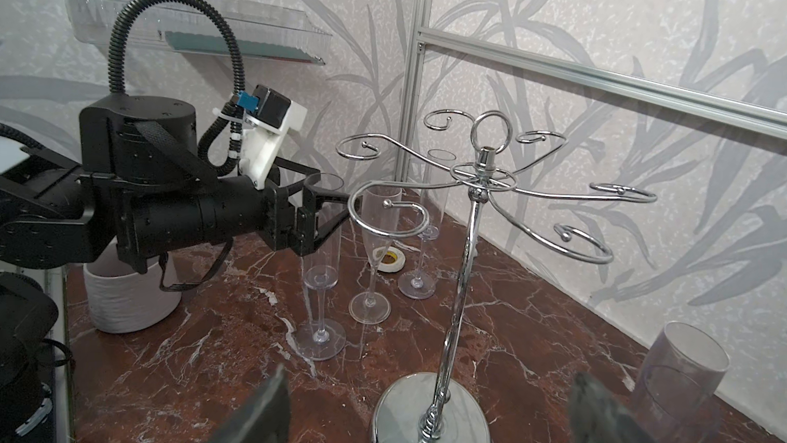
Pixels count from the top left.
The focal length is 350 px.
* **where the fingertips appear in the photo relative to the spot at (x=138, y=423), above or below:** above
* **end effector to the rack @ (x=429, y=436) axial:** 18 cm
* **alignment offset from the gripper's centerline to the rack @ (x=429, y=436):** right by 1 cm, down by 33 cm
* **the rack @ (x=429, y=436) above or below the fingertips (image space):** below
